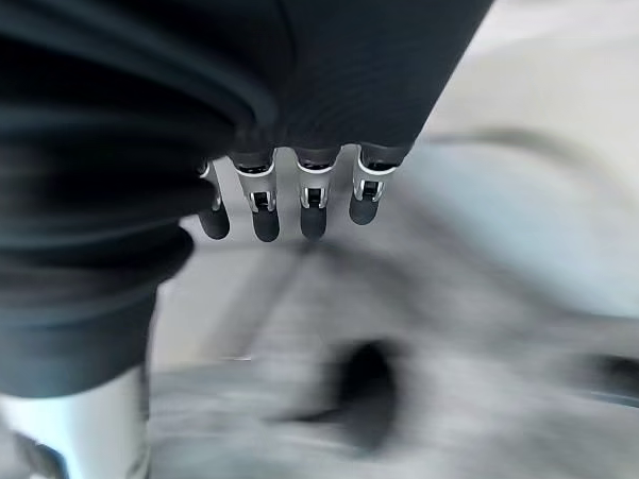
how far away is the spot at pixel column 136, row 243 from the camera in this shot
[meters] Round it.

Maybe 0.06 meters.

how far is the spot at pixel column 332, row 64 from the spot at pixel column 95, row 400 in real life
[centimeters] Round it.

About 8 centimeters.

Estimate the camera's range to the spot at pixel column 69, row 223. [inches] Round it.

Looks like 2 inches.

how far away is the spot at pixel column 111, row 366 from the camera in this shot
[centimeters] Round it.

I'd estimate 6 centimeters.

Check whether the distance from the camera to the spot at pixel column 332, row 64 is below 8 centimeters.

Yes.

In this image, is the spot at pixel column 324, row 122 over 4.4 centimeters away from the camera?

Yes.

